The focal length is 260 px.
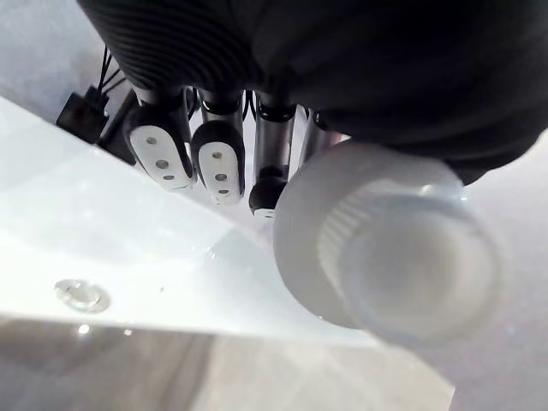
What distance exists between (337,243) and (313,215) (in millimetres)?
12

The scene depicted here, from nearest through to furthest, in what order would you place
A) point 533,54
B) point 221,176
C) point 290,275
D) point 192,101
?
point 533,54 → point 290,275 → point 221,176 → point 192,101

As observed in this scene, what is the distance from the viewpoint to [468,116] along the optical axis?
52 mm

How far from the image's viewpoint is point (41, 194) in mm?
259

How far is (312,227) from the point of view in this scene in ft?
0.269

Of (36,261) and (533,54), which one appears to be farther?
(36,261)

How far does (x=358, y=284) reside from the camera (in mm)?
70

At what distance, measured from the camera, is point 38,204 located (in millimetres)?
258

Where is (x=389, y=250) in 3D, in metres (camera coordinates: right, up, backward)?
(0.028, -0.010, -0.066)

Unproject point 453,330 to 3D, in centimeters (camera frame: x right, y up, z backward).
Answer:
(4.2, -2.9, -6.2)

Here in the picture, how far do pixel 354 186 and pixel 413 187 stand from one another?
0.015 m

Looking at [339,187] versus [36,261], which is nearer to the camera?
[339,187]

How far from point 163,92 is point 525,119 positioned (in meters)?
0.090

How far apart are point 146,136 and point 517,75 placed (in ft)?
0.316

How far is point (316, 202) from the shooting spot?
79 millimetres

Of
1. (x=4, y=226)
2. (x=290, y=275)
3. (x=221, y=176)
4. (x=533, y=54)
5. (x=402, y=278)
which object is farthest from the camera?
(x=4, y=226)

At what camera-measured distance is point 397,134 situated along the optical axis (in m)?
0.062

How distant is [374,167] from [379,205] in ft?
0.035

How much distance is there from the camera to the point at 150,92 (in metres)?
0.079

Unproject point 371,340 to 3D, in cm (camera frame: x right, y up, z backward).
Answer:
(12.4, -17.6, -35.1)

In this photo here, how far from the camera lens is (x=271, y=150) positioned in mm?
120

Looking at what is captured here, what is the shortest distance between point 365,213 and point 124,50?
7.3cm

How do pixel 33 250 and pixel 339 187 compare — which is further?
pixel 33 250
